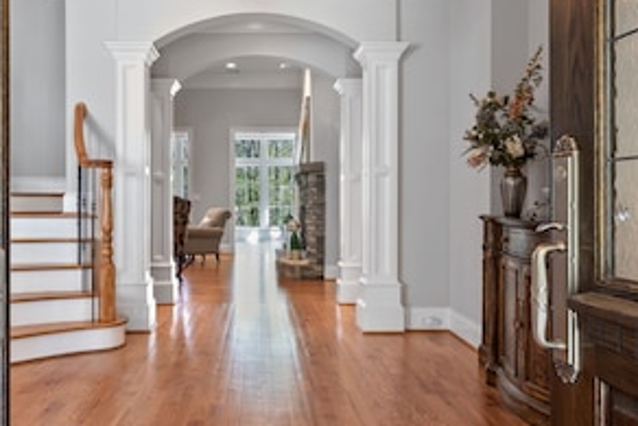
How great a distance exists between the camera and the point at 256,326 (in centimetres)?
515

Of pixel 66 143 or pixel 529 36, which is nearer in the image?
pixel 529 36

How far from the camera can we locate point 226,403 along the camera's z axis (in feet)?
10.5

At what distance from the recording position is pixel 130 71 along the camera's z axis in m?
4.86

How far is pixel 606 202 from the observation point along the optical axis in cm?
111

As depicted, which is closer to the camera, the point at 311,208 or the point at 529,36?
the point at 529,36

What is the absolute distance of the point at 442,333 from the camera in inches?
197

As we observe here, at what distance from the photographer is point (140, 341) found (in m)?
4.55

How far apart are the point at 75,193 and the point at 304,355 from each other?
227 centimetres

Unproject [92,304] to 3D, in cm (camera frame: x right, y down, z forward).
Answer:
(-158, 63, 434)

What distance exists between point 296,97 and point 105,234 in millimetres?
9144

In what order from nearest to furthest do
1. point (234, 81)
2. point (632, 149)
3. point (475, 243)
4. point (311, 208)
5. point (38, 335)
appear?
point (632, 149) < point (38, 335) < point (475, 243) < point (311, 208) < point (234, 81)

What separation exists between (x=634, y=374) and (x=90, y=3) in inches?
190

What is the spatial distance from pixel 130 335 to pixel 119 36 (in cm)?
232

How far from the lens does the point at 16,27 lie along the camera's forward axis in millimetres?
5495

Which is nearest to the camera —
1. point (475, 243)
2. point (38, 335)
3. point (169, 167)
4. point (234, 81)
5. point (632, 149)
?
point (632, 149)

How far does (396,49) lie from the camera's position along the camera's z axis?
4.97 m

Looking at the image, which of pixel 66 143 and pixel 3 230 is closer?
pixel 3 230

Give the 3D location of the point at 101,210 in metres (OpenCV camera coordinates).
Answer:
(-1.55, -0.02, 4.41)

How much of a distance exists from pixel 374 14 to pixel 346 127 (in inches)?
73.3

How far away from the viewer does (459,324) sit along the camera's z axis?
15.8ft

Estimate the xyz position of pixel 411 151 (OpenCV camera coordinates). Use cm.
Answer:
(70, -48, 504)

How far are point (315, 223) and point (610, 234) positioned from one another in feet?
24.4
